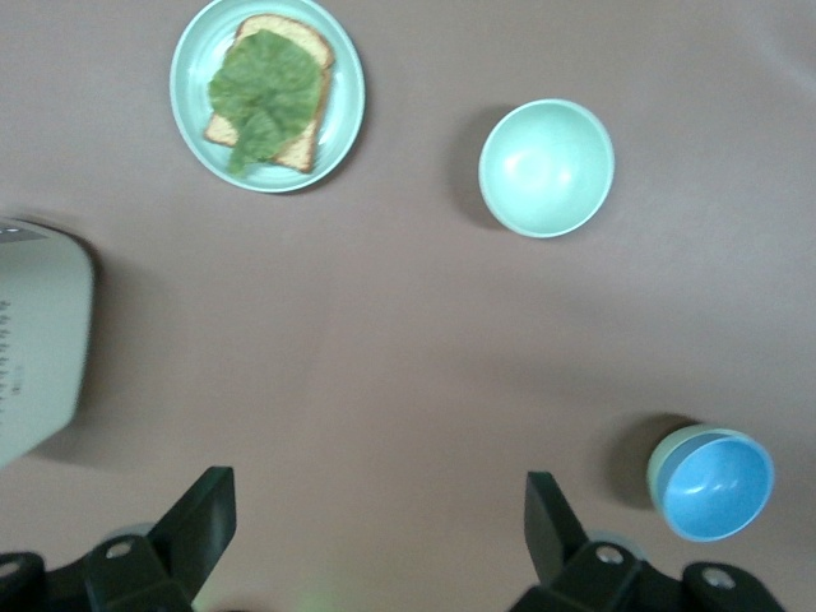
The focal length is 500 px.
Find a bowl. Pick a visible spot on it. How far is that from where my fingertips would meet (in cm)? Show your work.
Where the fingertips would meet: at (381, 498), depth ~ 16.4 cm
Bowl: at (548, 156), depth ~ 53.5 cm
Ahead = object depth - fingertip depth = 53.5 - 16.4 = 37.1 cm
Right of the fingertips ~ 15.9 cm
Down from the fingertips ~ -23.1 cm
Straight-line distance = sqrt(ahead**2 + right**2 + down**2) = sqrt(37.1**2 + 15.9**2 + (-23.1)**2) = 46.5 cm
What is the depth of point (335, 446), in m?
0.62
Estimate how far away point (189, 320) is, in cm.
58.5
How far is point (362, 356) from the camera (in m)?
0.59
